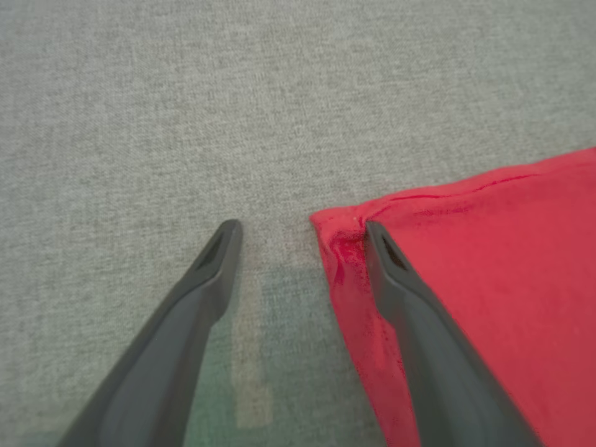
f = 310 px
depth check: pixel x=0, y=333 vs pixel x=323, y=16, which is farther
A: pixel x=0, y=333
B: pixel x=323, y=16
B
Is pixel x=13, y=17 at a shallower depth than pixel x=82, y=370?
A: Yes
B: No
B
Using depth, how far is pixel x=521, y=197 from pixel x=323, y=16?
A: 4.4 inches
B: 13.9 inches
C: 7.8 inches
A
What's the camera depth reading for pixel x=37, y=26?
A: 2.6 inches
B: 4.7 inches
B
